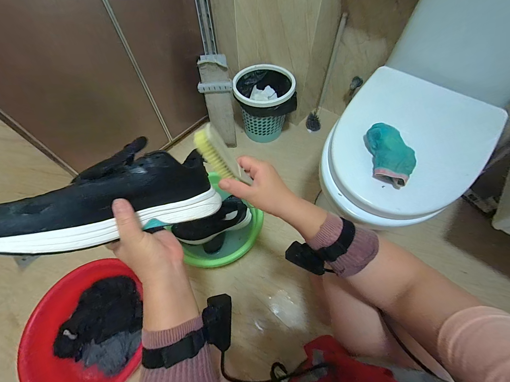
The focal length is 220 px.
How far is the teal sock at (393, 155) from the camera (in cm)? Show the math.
Edge pixels: (393, 127), (393, 185)
True size ~ 13.8 cm
Size in pixels = 185 - 127 = 58 px
Distance from the camera = focal length * true size / size in pixels = 220 * 13.8 / 58 = 52.3 cm
